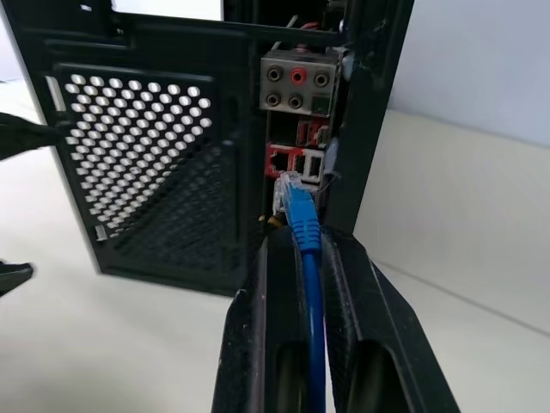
what is distance of the port at column 282, row 160 to the camera
A. 0.18 m
B. 0.11 m
C. 0.30 m
D. 0.07 m
A
Which is the closer of the two, the point at column 101, row 96 or the point at column 364, row 62?
A. the point at column 364, row 62
B. the point at column 101, row 96
A
Say which is nearer to the lens: the point at column 45, row 94 or the point at column 352, row 273.
A. the point at column 45, row 94
B. the point at column 352, row 273
B
how far apart the point at column 352, row 273 and the point at column 34, row 132
A. 0.11 m
B. 0.19 m
C. 0.31 m
D. 0.52 m
B
dist the port at column 282, row 160 to the point at column 45, row 94?
A. 0.04 m
B. 0.07 m
C. 0.13 m
D. 0.25 m
C
